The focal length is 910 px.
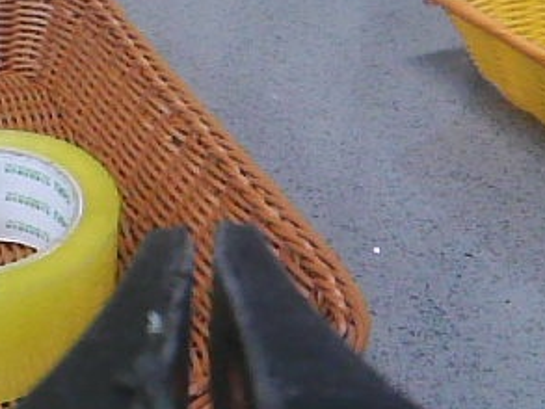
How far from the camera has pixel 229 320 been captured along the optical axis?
0.302 feet

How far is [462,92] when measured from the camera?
1.958 ft

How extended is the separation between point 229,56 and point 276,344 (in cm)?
52.3

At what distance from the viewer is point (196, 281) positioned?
104 mm

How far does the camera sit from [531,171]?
529mm

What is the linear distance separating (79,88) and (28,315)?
195mm

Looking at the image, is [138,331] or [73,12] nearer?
[138,331]

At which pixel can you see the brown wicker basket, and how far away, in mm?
(218, 207), 381 mm

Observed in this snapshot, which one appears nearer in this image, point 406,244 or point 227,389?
point 227,389

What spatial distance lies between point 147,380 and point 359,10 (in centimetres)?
63.4

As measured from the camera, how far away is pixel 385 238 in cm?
46.3

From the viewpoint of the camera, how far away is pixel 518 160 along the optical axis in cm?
53.7

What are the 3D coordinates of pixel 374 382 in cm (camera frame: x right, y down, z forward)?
(0.8, 1.4, 7.9)

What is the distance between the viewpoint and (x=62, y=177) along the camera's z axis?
0.361 meters

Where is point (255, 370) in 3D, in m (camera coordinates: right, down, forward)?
(-0.002, 0.014, 0.080)

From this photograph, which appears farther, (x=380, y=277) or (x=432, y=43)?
(x=432, y=43)

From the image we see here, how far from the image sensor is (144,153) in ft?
1.385
